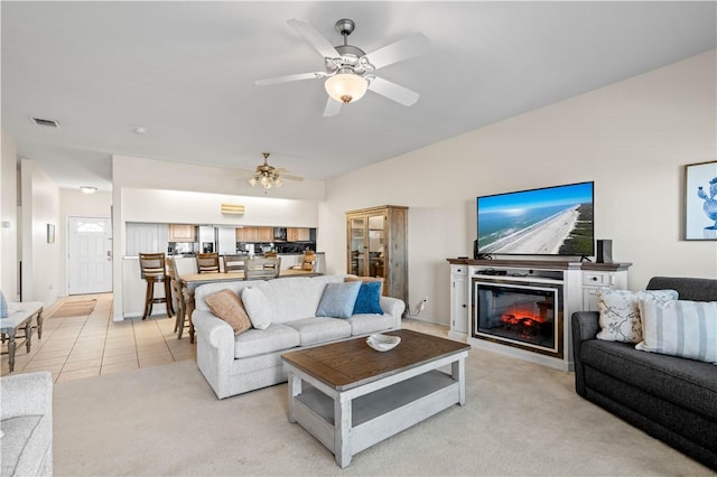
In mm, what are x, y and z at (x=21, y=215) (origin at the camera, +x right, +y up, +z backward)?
(-5729, 391, -5832)

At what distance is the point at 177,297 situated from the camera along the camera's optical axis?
449cm

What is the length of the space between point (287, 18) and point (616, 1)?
2071 millimetres

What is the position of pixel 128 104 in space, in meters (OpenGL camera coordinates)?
(-2.40, 1.40, -3.58)

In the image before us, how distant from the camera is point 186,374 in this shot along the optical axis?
316cm

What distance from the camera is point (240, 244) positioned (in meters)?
7.45

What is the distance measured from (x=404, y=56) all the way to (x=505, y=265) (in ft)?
8.12

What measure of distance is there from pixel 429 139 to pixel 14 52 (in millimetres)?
4257

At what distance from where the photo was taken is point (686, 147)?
2.85 meters

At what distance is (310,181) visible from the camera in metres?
7.59

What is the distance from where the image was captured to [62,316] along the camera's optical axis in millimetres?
5910

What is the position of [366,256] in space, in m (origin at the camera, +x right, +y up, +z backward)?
(0.14, -0.31, -5.75)

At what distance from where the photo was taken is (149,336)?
4.53 m

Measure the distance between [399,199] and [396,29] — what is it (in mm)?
3467

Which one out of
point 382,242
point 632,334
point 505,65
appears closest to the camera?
point 632,334

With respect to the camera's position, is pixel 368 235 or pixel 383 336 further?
pixel 368 235

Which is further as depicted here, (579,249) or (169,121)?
(169,121)

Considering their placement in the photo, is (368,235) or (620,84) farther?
(368,235)

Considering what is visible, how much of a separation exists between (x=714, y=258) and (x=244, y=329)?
151 inches

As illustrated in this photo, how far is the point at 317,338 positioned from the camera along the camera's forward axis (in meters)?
3.08

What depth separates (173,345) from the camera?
13.5ft

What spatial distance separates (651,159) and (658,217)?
1.71 ft

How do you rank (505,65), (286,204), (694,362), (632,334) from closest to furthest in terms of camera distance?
(694,362) → (632,334) → (505,65) → (286,204)
